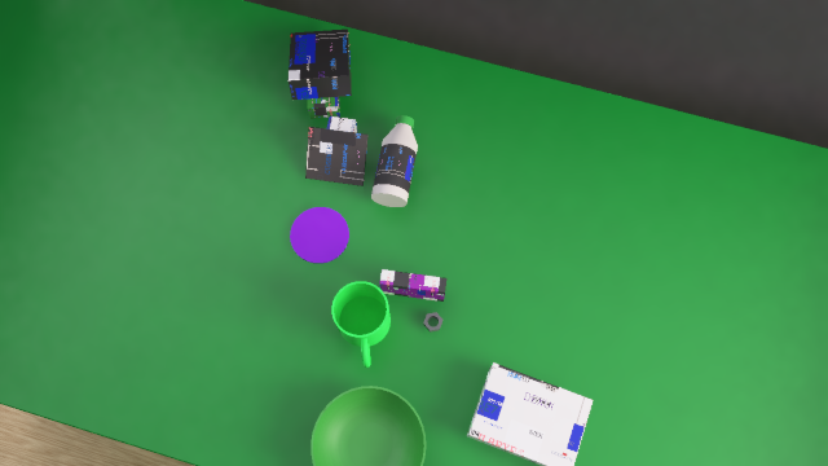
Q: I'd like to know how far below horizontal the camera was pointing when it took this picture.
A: 72 degrees.
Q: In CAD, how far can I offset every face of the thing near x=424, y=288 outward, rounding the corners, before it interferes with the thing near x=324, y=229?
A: 3 inches.
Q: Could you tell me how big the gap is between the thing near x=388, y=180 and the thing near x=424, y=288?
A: 5 inches.
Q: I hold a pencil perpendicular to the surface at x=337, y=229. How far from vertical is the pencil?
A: 0 degrees.
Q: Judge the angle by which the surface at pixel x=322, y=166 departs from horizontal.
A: 38 degrees.
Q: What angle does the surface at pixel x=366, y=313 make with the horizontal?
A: 0 degrees.
